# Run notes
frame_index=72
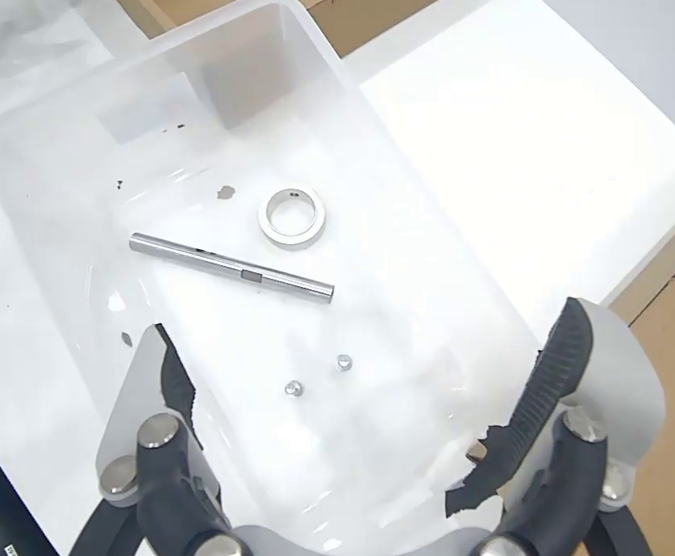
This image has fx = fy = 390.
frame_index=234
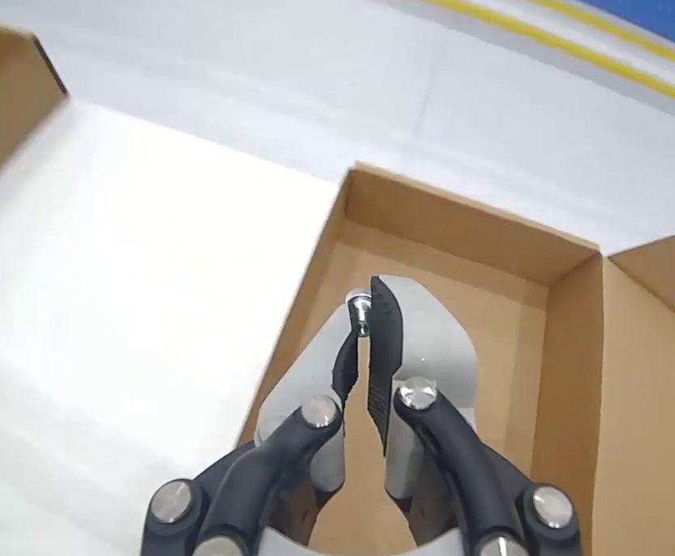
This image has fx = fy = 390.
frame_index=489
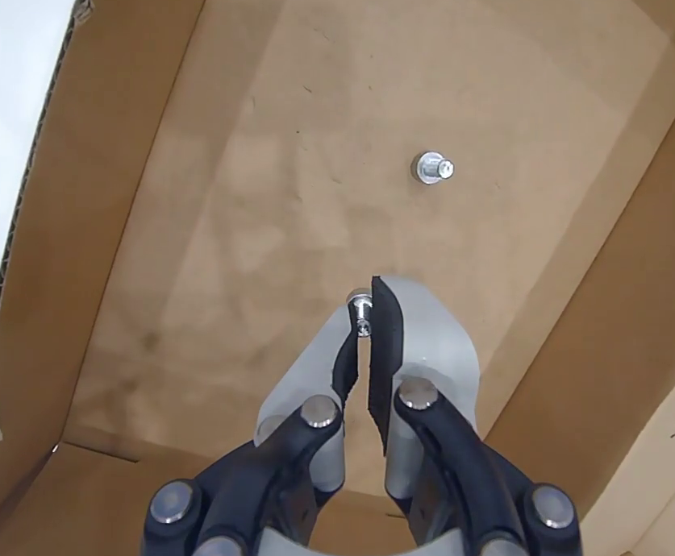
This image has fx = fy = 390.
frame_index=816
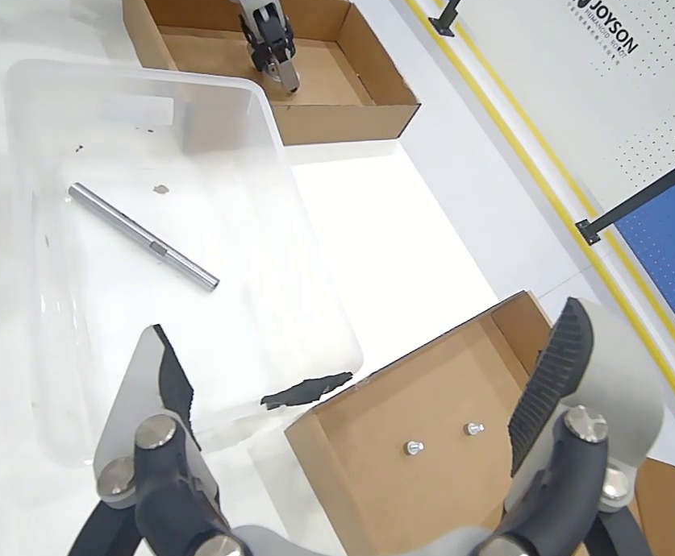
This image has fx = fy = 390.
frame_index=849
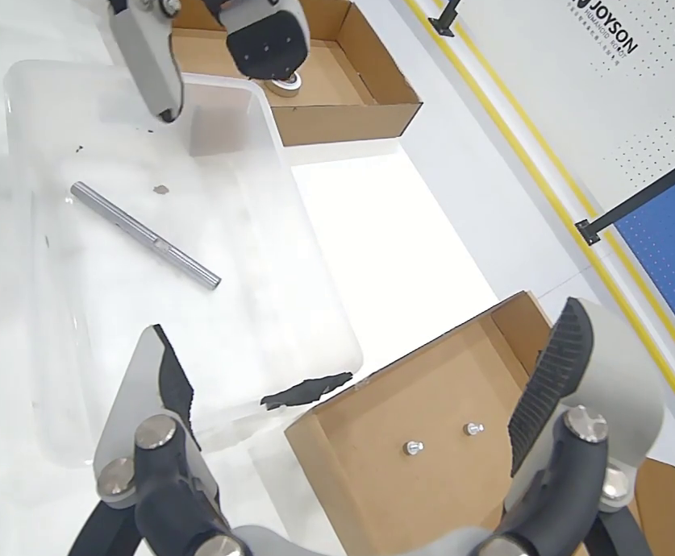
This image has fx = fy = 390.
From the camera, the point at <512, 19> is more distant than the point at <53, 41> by 1371 millimetres.
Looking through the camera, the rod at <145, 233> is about 362 millimetres away.
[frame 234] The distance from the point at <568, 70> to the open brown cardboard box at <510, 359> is 1633 millimetres.
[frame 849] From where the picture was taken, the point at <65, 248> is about 340 millimetres away.
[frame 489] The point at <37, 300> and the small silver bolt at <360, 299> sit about 89 millimetres from each other.
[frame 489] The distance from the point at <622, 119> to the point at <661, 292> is 85 millimetres.
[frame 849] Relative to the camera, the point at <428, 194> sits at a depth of 564 millimetres.
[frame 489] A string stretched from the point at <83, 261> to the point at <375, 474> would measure 172 millimetres.
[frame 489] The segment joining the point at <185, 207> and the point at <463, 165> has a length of 117 millimetres.
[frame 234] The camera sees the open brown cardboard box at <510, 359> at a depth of 312 millimetres.
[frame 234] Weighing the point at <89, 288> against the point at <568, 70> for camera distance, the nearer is the point at <89, 288>.
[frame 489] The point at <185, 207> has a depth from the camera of 157 millimetres.
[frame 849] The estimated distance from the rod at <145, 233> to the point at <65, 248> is 61 millimetres.
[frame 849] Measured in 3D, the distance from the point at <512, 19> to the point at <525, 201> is 931 millimetres.
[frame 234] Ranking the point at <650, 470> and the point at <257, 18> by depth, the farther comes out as the point at <257, 18>.
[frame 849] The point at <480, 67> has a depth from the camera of 2024 millimetres.
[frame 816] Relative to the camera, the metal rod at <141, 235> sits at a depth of 361 millimetres.
